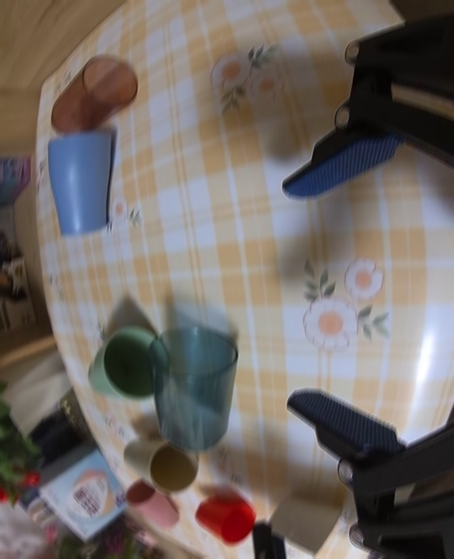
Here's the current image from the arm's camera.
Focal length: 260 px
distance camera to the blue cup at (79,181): 0.218 m.
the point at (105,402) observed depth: 0.377 m.
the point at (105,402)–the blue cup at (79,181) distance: 0.350 m.
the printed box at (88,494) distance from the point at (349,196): 0.858 m.
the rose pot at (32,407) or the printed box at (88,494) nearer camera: The rose pot.
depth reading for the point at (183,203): 0.215 m.
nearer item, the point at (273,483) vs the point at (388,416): The point at (388,416).
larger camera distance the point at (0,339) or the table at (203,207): The point at (0,339).
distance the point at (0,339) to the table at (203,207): 0.570 m.
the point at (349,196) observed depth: 0.149 m.
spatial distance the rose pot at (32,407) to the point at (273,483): 0.455 m.
